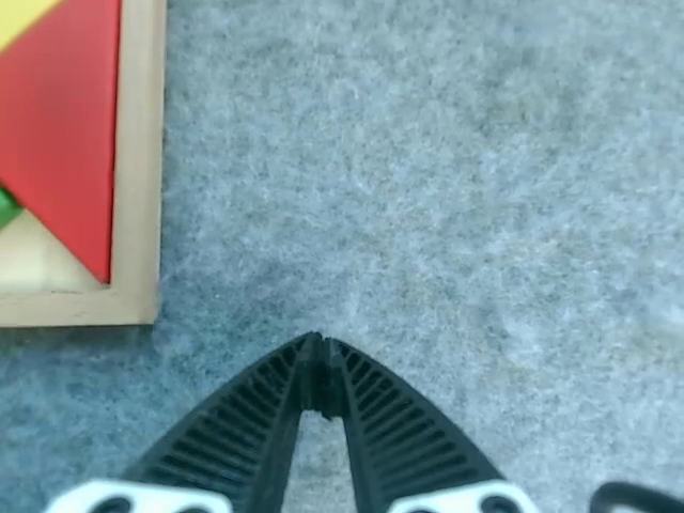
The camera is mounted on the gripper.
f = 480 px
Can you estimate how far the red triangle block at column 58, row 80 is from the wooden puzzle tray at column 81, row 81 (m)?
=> 0.007
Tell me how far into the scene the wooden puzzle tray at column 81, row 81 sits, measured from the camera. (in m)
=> 0.135
